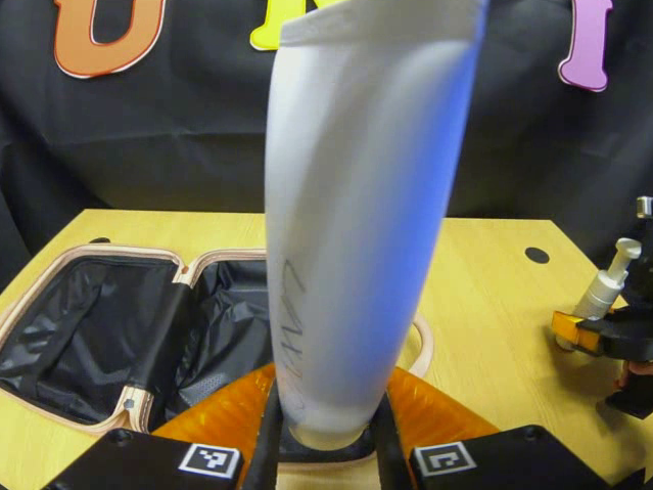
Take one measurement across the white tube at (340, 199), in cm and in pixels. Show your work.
Actual size ≈ 3.7 cm
Endpoints: (264, 184), (443, 219)
Apparent size = √((443 - 264)² + (219 - 184)²) = 182 px
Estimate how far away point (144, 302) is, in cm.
33.7
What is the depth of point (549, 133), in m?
0.504
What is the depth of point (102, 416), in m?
0.193
